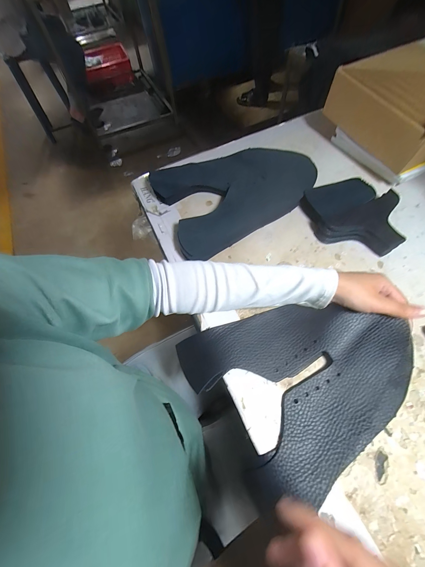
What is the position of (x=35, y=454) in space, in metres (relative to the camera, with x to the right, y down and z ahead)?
(-0.105, 0.102, 0.139)

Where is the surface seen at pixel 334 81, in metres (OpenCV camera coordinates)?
(0.219, -0.362, 0.425)

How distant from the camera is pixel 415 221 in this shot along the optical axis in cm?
40.2

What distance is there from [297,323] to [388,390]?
0.428ft

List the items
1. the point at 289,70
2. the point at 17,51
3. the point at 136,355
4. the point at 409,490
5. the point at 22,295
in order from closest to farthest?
the point at 22,295, the point at 409,490, the point at 136,355, the point at 289,70, the point at 17,51

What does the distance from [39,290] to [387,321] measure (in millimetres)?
375

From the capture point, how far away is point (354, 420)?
0.27 m

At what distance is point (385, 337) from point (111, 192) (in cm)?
194.7

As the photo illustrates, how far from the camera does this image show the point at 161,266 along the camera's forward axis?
330mm

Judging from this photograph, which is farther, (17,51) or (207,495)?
(17,51)

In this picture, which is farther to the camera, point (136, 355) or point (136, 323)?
point (136, 355)

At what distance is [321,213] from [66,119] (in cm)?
254.2

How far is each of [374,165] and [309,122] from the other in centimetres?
18.8

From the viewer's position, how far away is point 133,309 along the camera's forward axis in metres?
0.28

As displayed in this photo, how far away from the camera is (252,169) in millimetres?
448

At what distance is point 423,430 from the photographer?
26.4 centimetres

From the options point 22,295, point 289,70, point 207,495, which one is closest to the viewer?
point 22,295

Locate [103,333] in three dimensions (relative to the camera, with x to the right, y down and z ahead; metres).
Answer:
(-0.127, 0.059, 0.273)

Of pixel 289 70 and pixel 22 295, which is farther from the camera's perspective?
pixel 289 70

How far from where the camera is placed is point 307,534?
0.13m

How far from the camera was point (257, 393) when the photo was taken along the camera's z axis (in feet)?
0.96

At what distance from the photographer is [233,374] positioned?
12.04 inches

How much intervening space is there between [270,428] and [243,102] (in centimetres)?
243.3
